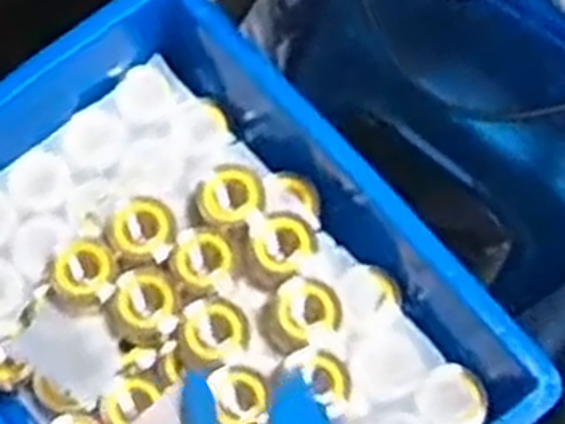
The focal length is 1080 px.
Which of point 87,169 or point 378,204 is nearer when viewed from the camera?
point 378,204

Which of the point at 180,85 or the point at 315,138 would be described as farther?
the point at 180,85

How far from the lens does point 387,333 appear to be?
2.107 ft

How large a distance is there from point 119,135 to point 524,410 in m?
0.300

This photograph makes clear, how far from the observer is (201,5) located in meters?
0.651

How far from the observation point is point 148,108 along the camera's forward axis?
687 millimetres

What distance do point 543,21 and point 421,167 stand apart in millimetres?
197

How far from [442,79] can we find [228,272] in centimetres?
21.0

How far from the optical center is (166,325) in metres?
0.645

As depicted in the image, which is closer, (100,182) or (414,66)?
(100,182)

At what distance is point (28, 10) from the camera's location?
866mm

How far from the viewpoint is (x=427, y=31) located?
2.392ft

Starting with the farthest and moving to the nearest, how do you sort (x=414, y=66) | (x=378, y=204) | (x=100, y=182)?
(x=414, y=66), (x=100, y=182), (x=378, y=204)

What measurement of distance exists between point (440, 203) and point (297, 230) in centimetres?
25.6

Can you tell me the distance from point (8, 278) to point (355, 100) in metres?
0.330

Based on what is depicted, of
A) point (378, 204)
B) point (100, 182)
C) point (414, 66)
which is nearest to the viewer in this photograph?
point (378, 204)

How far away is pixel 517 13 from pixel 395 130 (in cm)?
17.6

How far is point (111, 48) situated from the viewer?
0.700 meters

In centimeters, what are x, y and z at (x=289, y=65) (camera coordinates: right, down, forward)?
(0.5, -11.4, 85.5)

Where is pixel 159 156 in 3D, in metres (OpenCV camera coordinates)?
(-0.078, -0.035, 0.678)

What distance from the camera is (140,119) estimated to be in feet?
2.213

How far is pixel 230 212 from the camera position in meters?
0.652

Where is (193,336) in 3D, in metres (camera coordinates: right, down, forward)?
(-0.051, 0.071, 0.613)
